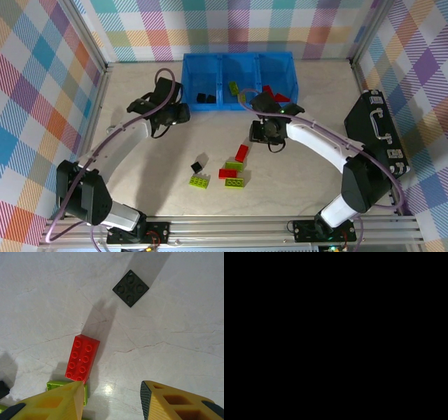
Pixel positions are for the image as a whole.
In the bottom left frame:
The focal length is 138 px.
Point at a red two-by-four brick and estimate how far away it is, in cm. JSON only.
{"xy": [82, 359], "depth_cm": 18.4}
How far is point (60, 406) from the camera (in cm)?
6.1
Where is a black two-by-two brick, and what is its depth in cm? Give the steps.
Location: (130, 288)
Opposite edges: (121, 298), (140, 278)
Apparent span = √((140 - 121)² + (298 - 278)²) = 28 px
Actual span ≈ 3.1 cm
Depth = focal length · actual span / apparent span = 138 · 3.1 / 28 = 15.3 cm
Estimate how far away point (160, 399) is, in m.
0.065
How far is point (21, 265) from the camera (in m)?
0.202
